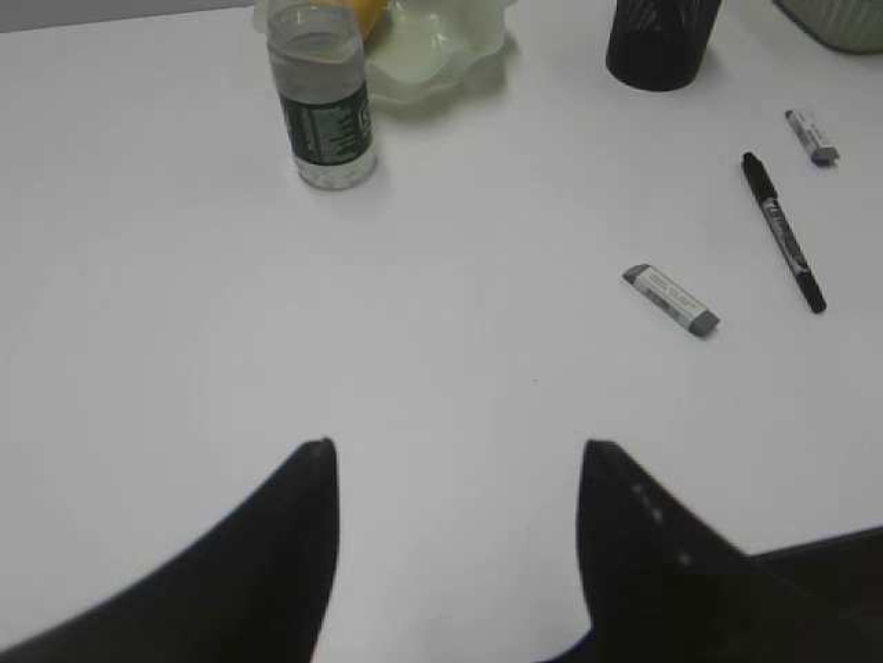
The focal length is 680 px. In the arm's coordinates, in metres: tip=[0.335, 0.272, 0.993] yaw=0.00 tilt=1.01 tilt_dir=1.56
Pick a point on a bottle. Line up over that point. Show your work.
Bottle: pixel (320, 104)
Where the gripper would land: below the image
Gap right in the image ≈ -0.080 m
Gap up in the image ≈ 0.317 m
Image right, in the arm's axes = (cos(yaw), sin(yaw)) = (cos(0.00), sin(0.00)) = (1.000, 0.000)
Image up, in the arm's axes = (-sin(yaw), cos(yaw)) = (0.000, 1.000)
Move = gap right × image right + gap up × image up = -0.080 × (1.000, 0.000) + 0.317 × (0.000, 1.000) = (-0.080, 0.317) m
New position = tip + move = (0.335, 0.272) + (-0.080, 0.317) = (0.255, 0.589) m
Distance to move = √((-0.080)² + 0.317²) = 0.327 m
Lined up already (within 0.02 m)? 0.327 ≥ 0.02, so no
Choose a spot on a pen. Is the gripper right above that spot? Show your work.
Pen: pixel (784, 228)
Where the gripper would land: below the image
Gap right in the image ≈ 0.229 m
Gap up in the image ≈ 0.275 m
Image right, in the arm's axes = (cos(yaw), sin(yaw)) = (cos(0.00), sin(0.00)) = (1.000, 0.000)
Image up, in the arm's axes = (-sin(yaw), cos(yaw)) = (0.000, 1.000)
Move = gap right × image right + gap up × image up = 0.229 × (1.000, 0.000) + 0.275 × (0.000, 1.000) = (0.229, 0.275) m
New position = tip + move = (0.335, 0.272) + (0.229, 0.275) = (0.564, 0.547) m
Distance to move = √(0.229² + 0.275²) = 0.358 m
Lined up (within 0.02 m)? 0.358 ≥ 0.02, so no
